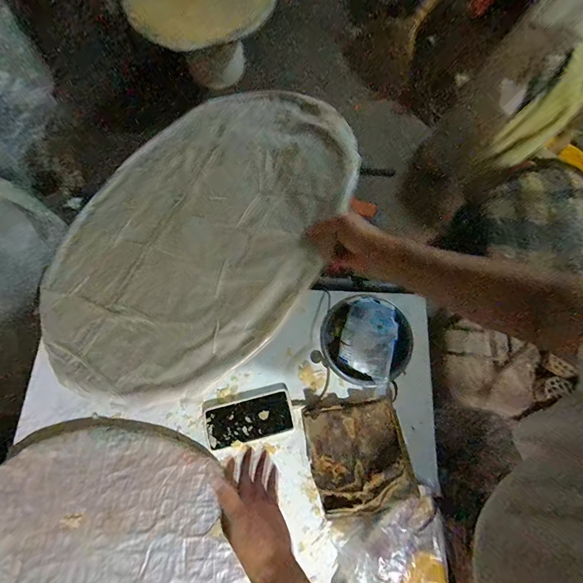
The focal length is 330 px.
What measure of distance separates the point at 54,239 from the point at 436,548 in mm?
1581

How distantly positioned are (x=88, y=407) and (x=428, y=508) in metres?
0.648

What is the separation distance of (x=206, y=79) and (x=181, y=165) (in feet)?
3.723

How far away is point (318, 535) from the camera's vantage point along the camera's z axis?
57.5cm

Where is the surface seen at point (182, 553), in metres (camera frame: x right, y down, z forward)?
(-0.183, 0.439, 0.565)

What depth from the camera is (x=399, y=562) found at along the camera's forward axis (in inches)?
20.10

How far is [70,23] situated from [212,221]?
55.63 inches

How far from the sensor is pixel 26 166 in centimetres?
132.4

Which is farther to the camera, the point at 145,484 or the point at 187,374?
the point at 145,484

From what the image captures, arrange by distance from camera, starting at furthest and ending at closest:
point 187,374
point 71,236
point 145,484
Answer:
point 71,236 → point 145,484 → point 187,374

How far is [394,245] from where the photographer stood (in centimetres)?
43.9

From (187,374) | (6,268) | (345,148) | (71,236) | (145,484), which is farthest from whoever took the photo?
(6,268)

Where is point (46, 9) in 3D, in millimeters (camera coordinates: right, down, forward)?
(-931, -1070, 1258)

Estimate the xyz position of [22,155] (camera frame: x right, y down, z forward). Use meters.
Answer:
(-1.050, -0.533, 1.302)

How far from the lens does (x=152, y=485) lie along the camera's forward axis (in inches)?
23.42

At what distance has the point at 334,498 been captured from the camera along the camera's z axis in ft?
1.912

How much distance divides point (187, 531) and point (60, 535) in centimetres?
21.5

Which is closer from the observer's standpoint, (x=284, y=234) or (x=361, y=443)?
(x=284, y=234)

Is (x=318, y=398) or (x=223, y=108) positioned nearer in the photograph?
(x=318, y=398)

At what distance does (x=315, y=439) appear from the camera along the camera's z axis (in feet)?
2.034

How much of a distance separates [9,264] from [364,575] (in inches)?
56.82

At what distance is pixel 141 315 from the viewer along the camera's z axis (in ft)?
1.812

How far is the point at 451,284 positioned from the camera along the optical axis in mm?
431
